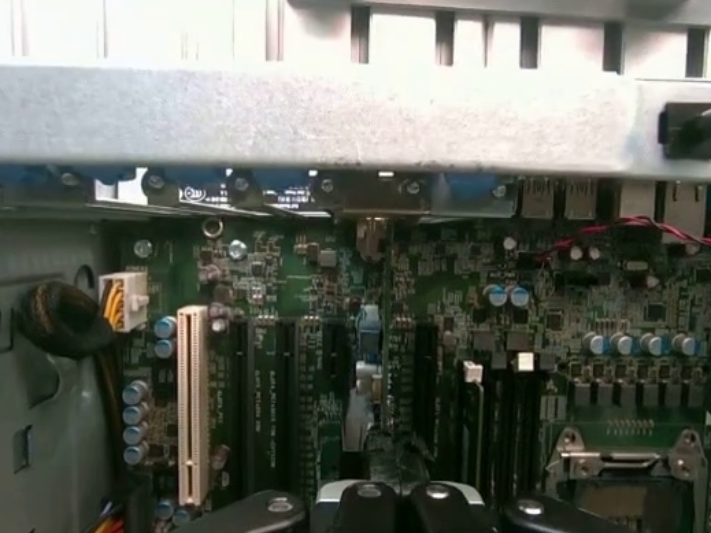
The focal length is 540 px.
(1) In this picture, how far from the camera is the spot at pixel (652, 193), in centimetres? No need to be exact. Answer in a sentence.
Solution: Relative to the camera, the spot at pixel (652, 193) sits at a depth of 21 centimetres.
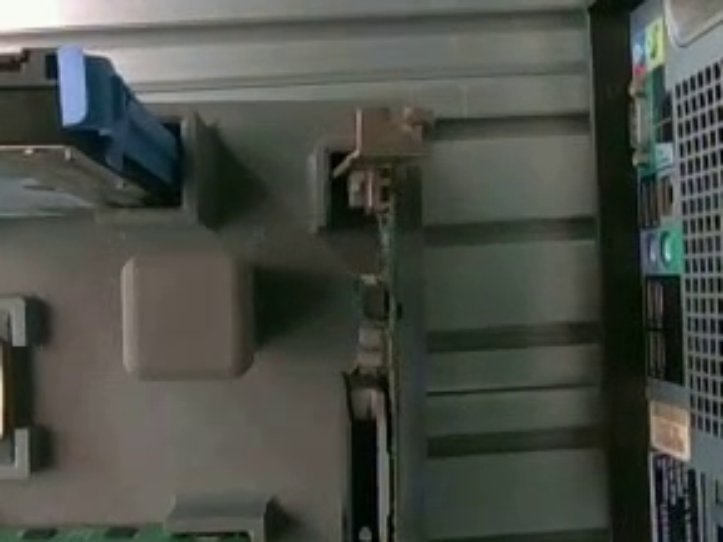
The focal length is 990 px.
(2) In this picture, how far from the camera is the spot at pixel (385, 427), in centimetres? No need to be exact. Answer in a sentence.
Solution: Relative to the camera, the spot at pixel (385, 427) sits at a depth of 29 centimetres.
